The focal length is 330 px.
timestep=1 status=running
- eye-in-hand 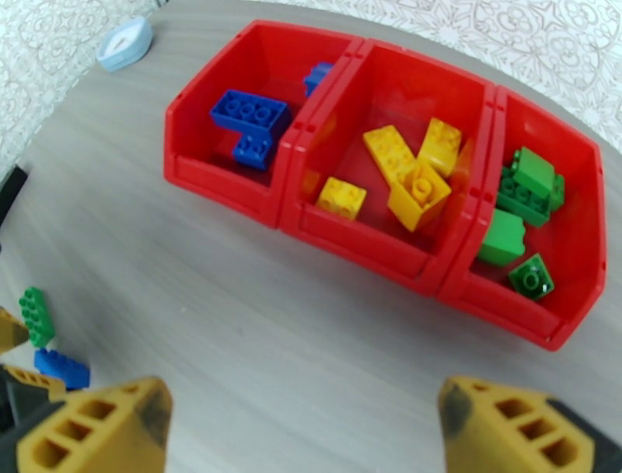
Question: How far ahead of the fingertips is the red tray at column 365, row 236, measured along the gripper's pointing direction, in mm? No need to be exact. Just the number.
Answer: 132

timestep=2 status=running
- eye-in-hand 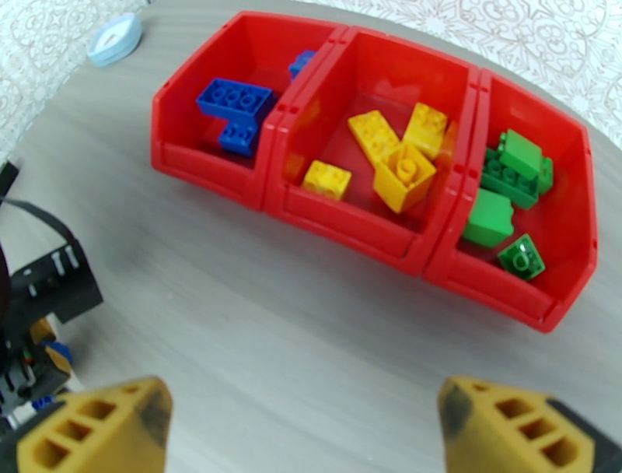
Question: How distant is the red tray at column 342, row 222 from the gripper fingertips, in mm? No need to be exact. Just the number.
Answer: 142

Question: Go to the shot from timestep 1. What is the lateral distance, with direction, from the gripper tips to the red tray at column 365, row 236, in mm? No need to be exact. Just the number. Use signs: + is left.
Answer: -34

